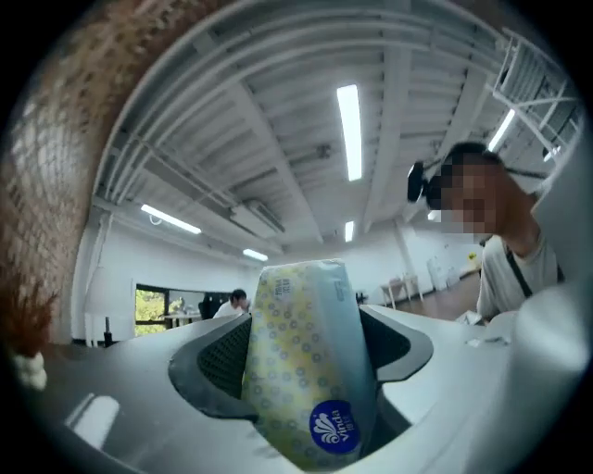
the camera and point (253, 334) more than 20 cm apart? Reply YES or NO. -> NO
Estimate the true distance between the pack at (306, 361) and point (312, 296). Report lengths in centimeters. -> 4.3
What's the 3D distance point (346, 330) to point (351, 327)? Report lengths in centimeters. -> 0.5
Tell me the distance from the viewpoint to point (312, 296). Report lengths in centimeters. -> 9.3
Is the pack at (306, 361) less than 20 cm out from the lens? Reply YES or NO. -> YES
